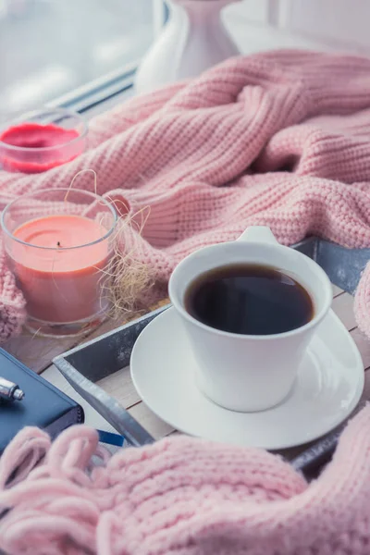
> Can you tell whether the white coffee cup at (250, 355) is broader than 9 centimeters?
Yes.
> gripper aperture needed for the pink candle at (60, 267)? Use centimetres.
Best guess: 7.7 centimeters.
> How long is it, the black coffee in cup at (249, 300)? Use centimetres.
Roughly 8.1 centimeters.
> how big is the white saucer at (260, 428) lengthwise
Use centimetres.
Roughly 14.4 centimeters.
